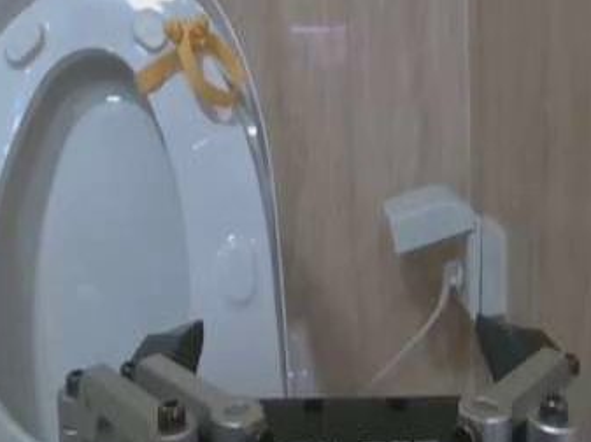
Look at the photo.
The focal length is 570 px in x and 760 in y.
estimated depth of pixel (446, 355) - 908 millimeters
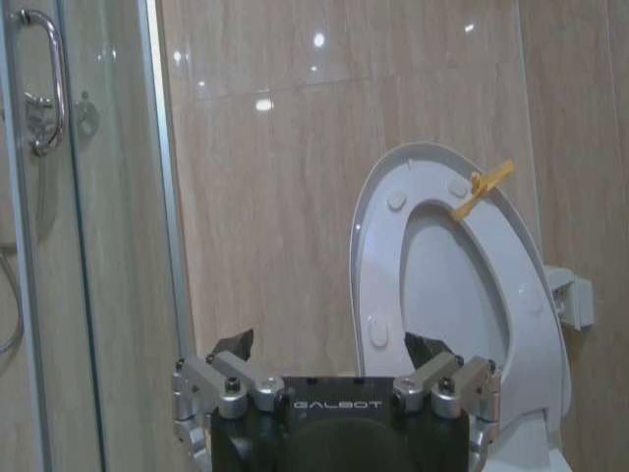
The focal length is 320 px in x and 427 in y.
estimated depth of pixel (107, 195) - 602 millimeters
